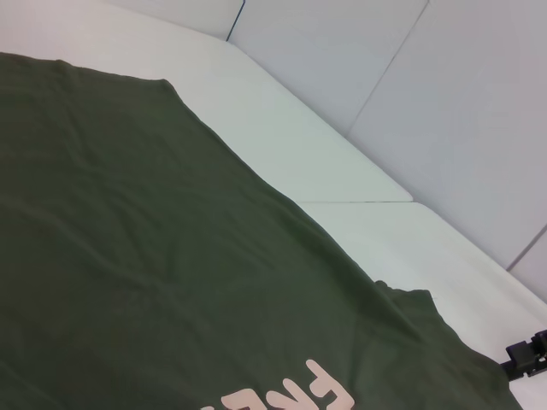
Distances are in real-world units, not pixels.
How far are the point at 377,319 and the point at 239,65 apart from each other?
0.709 metres

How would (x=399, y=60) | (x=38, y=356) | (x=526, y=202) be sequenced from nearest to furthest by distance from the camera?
(x=38, y=356), (x=526, y=202), (x=399, y=60)

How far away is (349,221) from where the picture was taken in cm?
67.6

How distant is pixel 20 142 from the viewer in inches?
17.92

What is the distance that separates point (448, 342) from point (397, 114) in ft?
1.720

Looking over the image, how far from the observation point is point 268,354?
38.7 cm

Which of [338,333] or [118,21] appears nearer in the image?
[338,333]

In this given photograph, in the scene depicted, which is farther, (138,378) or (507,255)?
(507,255)

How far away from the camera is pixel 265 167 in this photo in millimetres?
686

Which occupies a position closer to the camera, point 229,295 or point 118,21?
point 229,295

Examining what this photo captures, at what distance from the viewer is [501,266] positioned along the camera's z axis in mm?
829

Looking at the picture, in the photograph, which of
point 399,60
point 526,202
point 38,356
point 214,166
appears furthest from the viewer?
point 399,60

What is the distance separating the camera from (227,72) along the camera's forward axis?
97.3cm

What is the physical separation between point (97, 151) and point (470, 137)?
24.17 inches

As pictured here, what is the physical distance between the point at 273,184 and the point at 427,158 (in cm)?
37.4

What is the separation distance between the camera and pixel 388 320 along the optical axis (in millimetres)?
496

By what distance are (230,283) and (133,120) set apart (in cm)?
26.3

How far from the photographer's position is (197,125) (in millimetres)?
681

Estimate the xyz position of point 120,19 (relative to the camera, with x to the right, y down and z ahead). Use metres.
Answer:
(-0.251, -0.324, 0.898)

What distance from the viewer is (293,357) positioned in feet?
1.310

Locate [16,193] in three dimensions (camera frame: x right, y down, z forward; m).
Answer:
(-0.190, -0.011, 0.398)

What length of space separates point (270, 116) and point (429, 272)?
37.8cm

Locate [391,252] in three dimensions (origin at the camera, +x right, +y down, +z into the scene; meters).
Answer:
(0.156, 0.056, 0.659)
